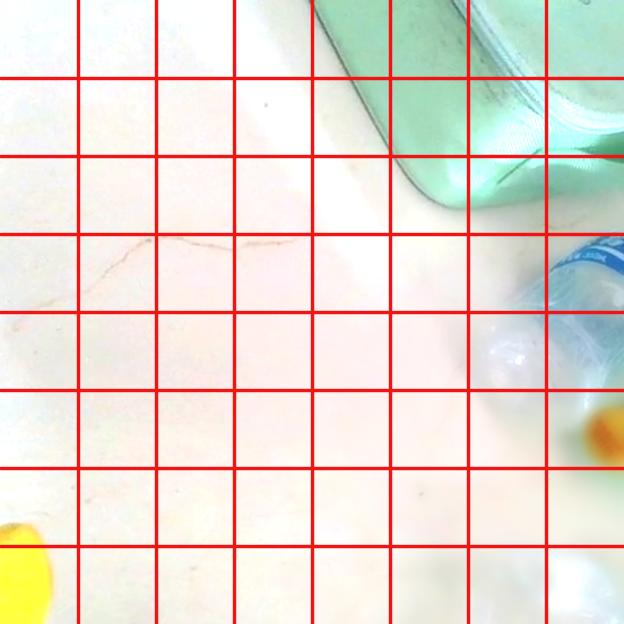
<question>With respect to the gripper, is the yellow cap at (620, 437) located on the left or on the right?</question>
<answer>Should be right.</answer>
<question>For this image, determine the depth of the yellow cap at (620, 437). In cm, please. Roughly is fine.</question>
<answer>The depth is 29 cm.</answer>
